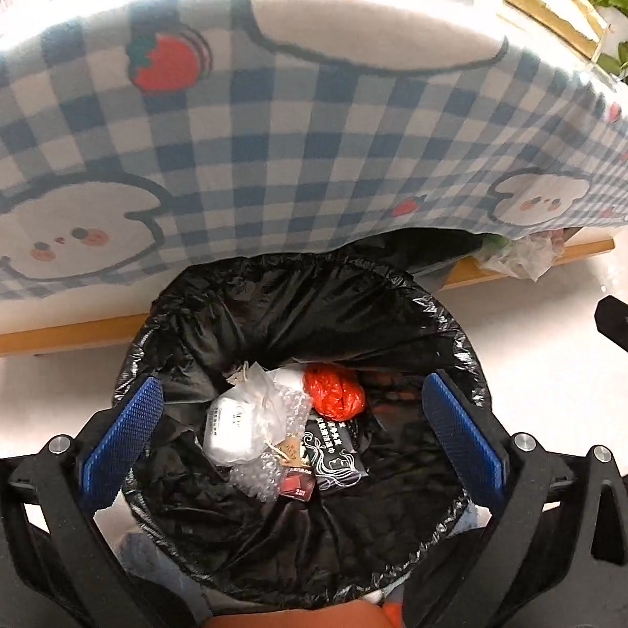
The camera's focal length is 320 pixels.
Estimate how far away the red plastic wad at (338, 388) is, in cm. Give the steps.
Real span ≈ 5.8 cm
Edge pixels: (311, 402), (355, 380)
Span in pixels = √((355 - 311)² + (402 - 380)²) = 49 px
Depth = focal length × real span / span in pixels = 320 × 5.8 / 49 = 37.9 cm
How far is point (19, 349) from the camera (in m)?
0.284
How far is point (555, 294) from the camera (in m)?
0.580
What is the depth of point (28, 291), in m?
0.166
